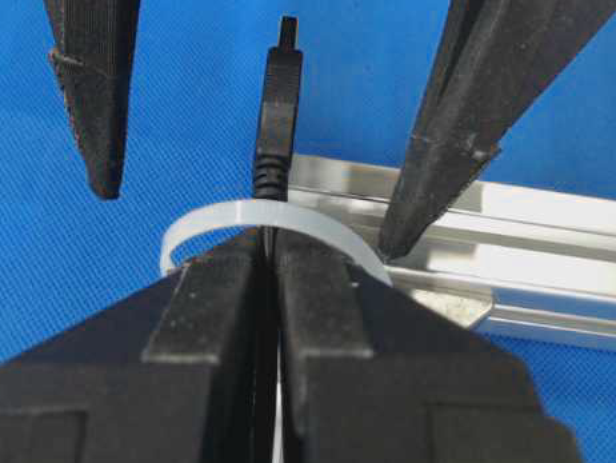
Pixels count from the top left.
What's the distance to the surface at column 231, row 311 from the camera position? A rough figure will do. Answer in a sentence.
Along the camera's viewing axis, the surface at column 231, row 311 is 104 mm out.

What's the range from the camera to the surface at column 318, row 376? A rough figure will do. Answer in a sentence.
Seen from the camera, the surface at column 318, row 376 lies at a depth of 82 mm.

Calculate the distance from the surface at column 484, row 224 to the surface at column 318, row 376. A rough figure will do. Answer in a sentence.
distance from the surface at column 484, row 224 to the surface at column 318, row 376 is roughly 130 mm

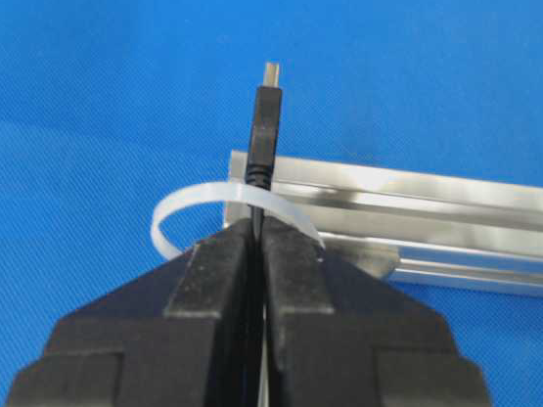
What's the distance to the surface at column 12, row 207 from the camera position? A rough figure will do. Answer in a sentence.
Along the camera's viewing axis, the surface at column 12, row 207 is 214 mm out.

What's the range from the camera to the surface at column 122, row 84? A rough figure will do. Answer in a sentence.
Seen from the camera, the surface at column 122, row 84 lies at a depth of 245 mm.

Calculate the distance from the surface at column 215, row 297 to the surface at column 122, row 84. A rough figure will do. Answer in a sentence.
distance from the surface at column 215, row 297 to the surface at column 122, row 84 is roughly 170 mm

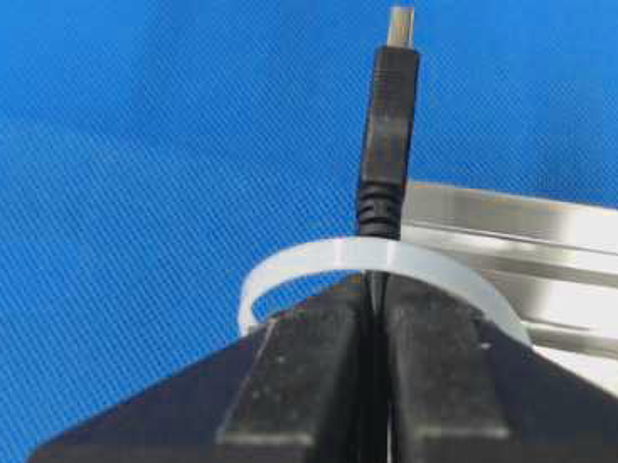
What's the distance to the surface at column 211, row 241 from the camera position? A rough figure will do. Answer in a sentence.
Along the camera's viewing axis, the surface at column 211, row 241 is 227 mm out.

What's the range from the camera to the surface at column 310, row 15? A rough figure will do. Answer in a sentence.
Seen from the camera, the surface at column 310, row 15 lies at a depth of 260 mm.

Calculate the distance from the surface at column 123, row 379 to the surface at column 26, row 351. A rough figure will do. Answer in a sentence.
distance from the surface at column 123, row 379 to the surface at column 26, row 351 is roughly 20 mm

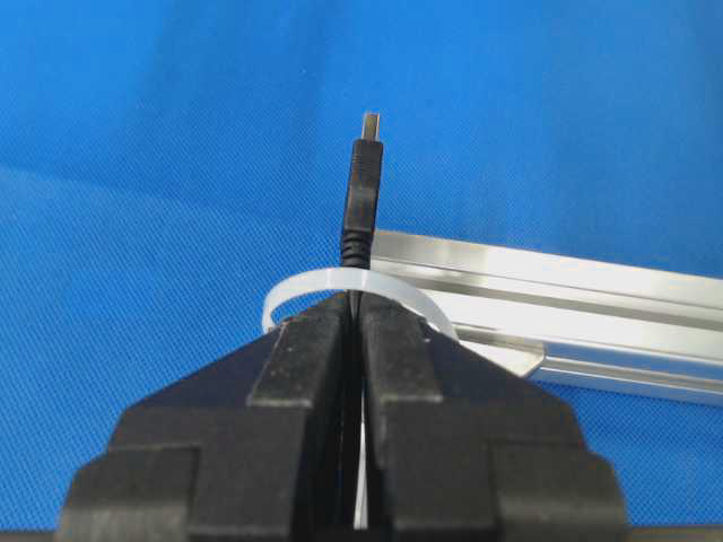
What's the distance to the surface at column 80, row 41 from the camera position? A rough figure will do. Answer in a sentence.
Along the camera's viewing axis, the surface at column 80, row 41 is 269 mm out.

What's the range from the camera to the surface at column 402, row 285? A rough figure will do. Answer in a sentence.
Seen from the camera, the surface at column 402, row 285 lies at a depth of 158 mm.

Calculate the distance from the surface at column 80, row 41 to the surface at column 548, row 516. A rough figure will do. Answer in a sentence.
distance from the surface at column 80, row 41 to the surface at column 548, row 516 is roughly 258 mm

